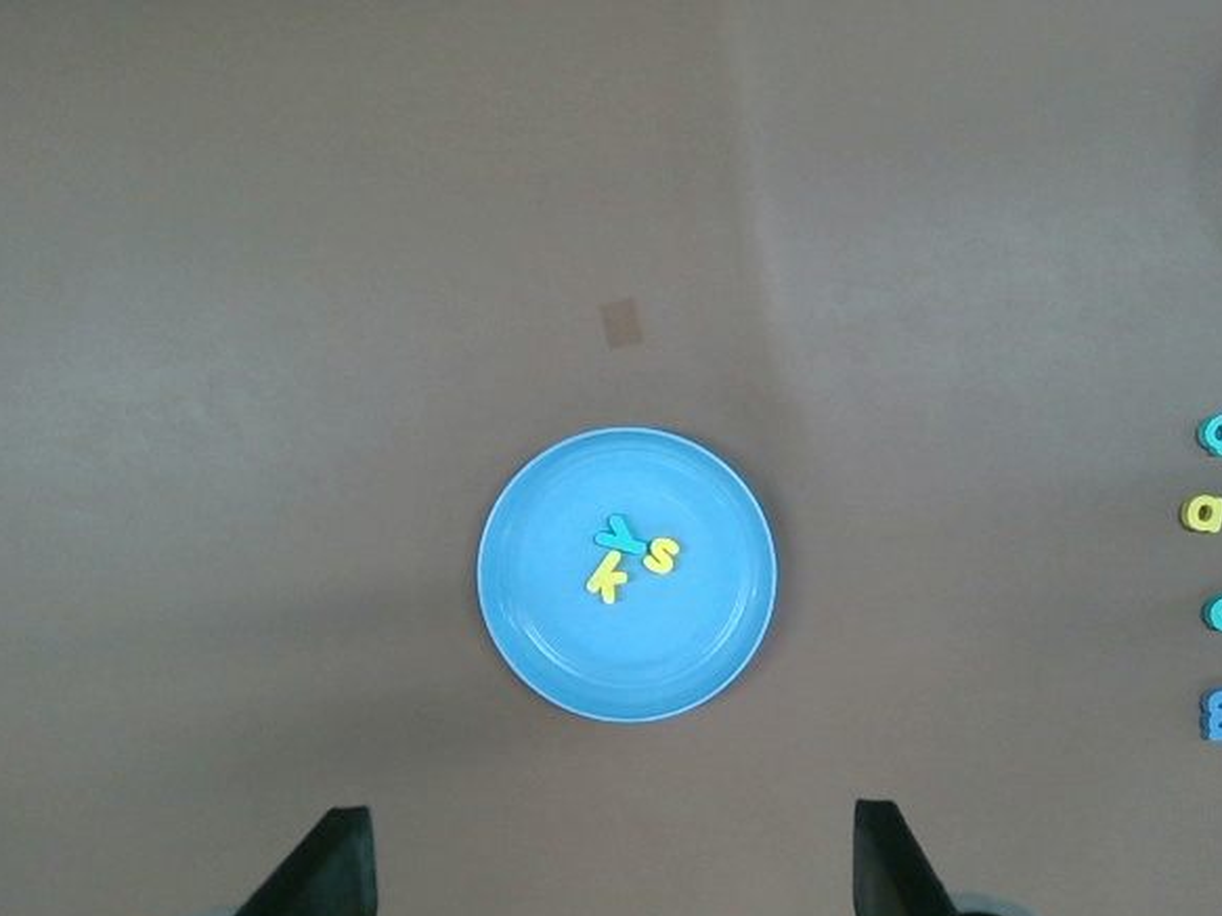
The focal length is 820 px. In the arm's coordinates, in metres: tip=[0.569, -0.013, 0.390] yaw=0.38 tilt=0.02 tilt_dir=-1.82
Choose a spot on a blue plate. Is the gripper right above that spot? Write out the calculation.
Blue plate: at (650, 655)
Where the gripper would land: (662, 542)
Gap right in the picture: about -0.011 m
Gap up in the picture: about -0.078 m
Picture right, in the arm's axes = (cos(yaw), sin(yaw)) = (cos(0.38), sin(0.38)) = (0.929, 0.371)
Picture up, in the arm's axes = (-sin(yaw), cos(yaw)) = (-0.371, 0.929)
Move = gap right * picture right + gap up * picture up = -0.011 * (0.929, 0.371) + (-0.078) * (-0.371, 0.929) = (0.019, -0.077) m
Goal = tip + move = (0.569, -0.013) + (0.019, -0.077) = (0.588, -0.090) m
Length of the move = sqrt(0.019^2 + (-0.077)^2) = 0.079 m
Lined up (within 0.02 m)? 0.079 >= 0.02, so no
